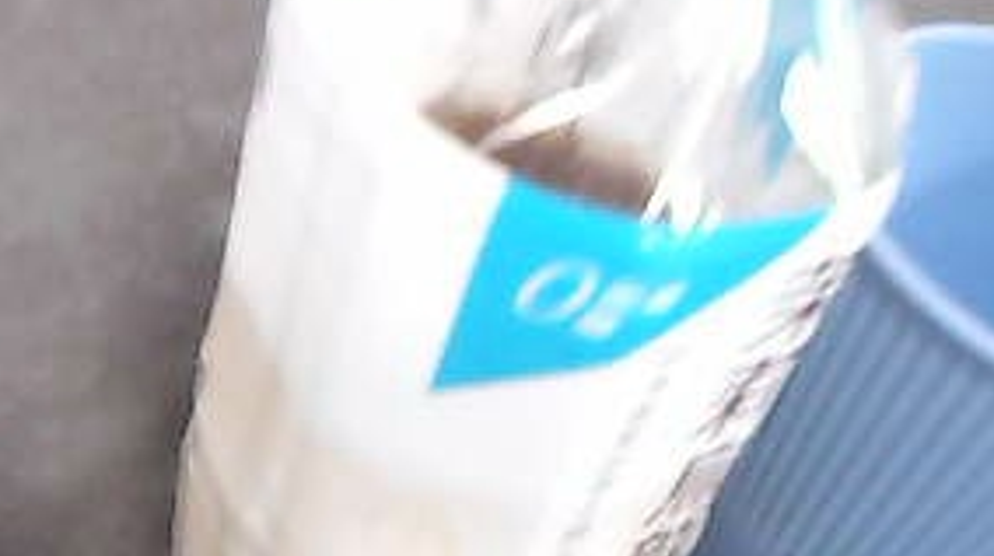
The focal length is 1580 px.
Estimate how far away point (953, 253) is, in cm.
29.7
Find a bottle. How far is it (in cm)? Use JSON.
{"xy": [575, 127], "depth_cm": 13.3}
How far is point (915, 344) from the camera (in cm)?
23.0
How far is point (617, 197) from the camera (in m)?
0.133
